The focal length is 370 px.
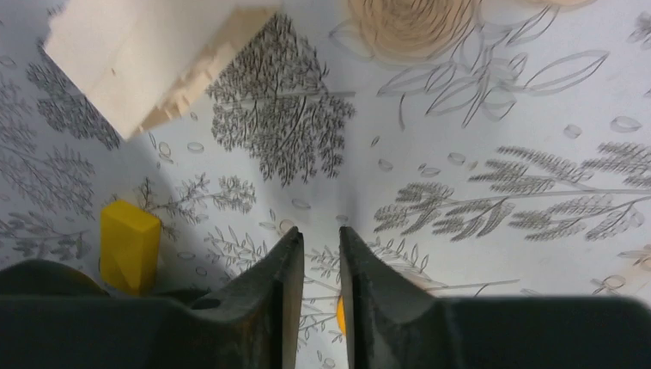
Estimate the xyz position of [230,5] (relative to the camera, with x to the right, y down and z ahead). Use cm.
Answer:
(-2.5, -4.7, 9.7)

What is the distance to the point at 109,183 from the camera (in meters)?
0.18

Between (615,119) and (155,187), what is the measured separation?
17.9 cm

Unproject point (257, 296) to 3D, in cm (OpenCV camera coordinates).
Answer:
(-1.5, 2.4, 7.9)

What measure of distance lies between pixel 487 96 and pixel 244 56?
84 millimetres

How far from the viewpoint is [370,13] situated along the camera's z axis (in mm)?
115

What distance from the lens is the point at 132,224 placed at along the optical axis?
176mm

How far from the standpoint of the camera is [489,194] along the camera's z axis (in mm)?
129

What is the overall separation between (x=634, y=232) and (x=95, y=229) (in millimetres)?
242

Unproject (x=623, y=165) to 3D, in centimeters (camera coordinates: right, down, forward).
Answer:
(9.1, -0.6, 11.3)

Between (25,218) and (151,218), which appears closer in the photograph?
(151,218)

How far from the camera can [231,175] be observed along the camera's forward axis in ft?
0.52

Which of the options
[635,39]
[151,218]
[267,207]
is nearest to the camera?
[635,39]

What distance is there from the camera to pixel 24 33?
0.518 ft

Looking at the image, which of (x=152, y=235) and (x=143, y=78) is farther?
(x=152, y=235)

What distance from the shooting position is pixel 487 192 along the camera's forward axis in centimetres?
12.9

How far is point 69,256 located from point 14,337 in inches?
9.11

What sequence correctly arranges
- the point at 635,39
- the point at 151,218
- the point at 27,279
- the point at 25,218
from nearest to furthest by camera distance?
the point at 635,39 → the point at 27,279 → the point at 151,218 → the point at 25,218

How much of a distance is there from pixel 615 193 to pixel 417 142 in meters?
0.06

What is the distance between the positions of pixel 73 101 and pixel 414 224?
0.16m

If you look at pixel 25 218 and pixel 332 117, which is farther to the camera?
pixel 25 218

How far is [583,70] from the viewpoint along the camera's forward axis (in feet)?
0.34

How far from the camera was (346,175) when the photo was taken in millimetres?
142
